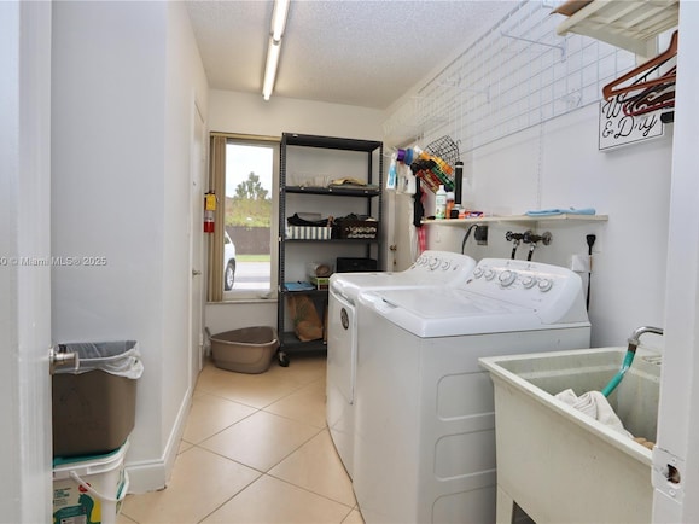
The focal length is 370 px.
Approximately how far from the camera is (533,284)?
1452 millimetres

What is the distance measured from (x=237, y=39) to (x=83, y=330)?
6.84ft

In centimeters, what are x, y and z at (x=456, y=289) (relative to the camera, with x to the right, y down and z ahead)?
(52, 13, 181)

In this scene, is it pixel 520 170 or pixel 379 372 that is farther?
pixel 520 170

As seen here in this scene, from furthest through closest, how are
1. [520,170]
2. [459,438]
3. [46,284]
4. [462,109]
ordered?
1. [462,109]
2. [520,170]
3. [459,438]
4. [46,284]

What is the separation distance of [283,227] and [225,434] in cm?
173

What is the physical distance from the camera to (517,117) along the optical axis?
196cm

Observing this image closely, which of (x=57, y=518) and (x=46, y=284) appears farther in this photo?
(x=57, y=518)

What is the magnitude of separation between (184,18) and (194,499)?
2.48 meters

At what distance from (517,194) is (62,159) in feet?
6.86

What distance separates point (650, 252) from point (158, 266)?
75.3 inches

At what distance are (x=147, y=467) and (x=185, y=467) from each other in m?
0.23

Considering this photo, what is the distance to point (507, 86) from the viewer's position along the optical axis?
203 centimetres

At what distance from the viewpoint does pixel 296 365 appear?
3.38 meters

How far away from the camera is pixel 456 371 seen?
1.16 m

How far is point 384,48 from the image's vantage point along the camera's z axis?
8.48 feet

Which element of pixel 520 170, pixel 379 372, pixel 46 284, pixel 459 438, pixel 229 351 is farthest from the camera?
pixel 229 351

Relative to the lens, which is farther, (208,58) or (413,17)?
(208,58)

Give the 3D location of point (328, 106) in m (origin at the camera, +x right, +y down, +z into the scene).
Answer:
(-0.21, -1.53, 3.65)

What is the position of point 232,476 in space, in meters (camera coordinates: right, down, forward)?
(-0.58, 1.05, 1.81)

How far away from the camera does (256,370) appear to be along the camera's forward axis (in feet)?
10.2

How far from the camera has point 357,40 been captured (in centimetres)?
248

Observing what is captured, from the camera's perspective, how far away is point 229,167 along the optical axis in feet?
11.6
